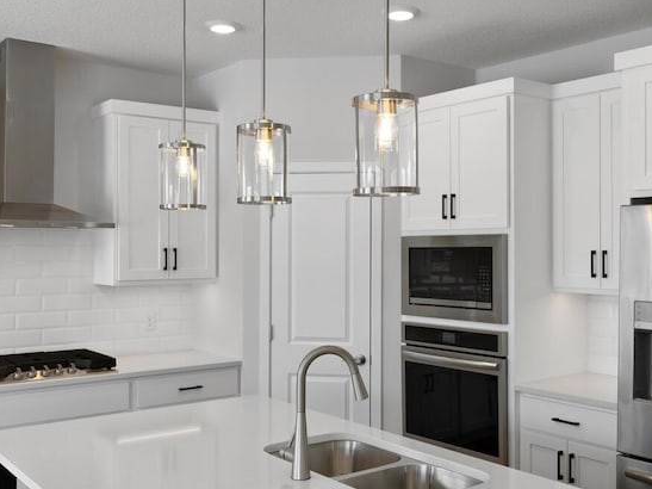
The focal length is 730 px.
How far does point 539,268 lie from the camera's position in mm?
3686

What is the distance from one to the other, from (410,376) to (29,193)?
232 centimetres

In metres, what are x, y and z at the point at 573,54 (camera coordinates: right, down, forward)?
(1.38, -1.06, 4.09)

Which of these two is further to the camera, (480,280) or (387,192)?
(480,280)

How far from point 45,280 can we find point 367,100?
3.18 metres

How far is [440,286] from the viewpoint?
3903 millimetres

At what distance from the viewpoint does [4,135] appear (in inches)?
158

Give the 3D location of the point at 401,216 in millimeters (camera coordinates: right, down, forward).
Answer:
(428, -159, 4177)

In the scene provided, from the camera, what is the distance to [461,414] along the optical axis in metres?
3.78

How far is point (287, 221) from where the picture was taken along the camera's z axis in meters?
4.32

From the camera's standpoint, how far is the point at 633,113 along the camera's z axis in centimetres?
304

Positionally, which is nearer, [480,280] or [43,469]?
[43,469]

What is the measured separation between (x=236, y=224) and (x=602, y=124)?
2.13m

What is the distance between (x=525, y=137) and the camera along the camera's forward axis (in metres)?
3.63

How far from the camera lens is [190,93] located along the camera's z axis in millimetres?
4962

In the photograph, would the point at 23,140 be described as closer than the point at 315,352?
No

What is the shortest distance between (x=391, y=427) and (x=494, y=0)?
2.37 m

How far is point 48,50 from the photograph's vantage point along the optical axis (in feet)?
13.5

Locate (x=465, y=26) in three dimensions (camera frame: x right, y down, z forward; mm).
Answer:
(704, -1097, 3713)

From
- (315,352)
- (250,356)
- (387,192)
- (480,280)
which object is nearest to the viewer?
(387,192)

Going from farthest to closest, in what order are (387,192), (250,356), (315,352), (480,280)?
(250,356) > (480,280) > (315,352) > (387,192)

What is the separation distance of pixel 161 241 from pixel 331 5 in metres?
1.78

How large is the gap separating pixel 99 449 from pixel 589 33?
3.12 m
